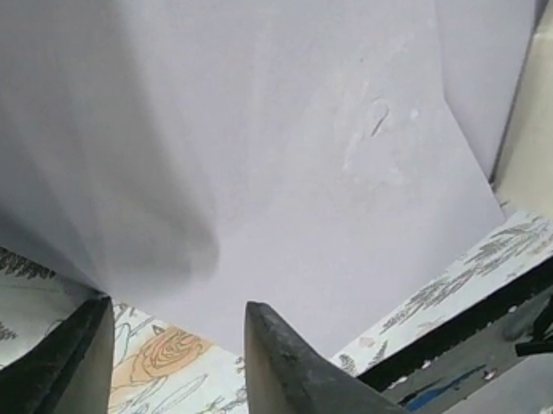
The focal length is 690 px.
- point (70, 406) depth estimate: 8.9 centimeters
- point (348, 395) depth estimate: 9.4 centimeters
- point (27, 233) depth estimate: 11.5 centimeters
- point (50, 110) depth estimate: 10.0 centimeters
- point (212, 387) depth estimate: 21.5 centimeters
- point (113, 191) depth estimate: 12.1 centimeters
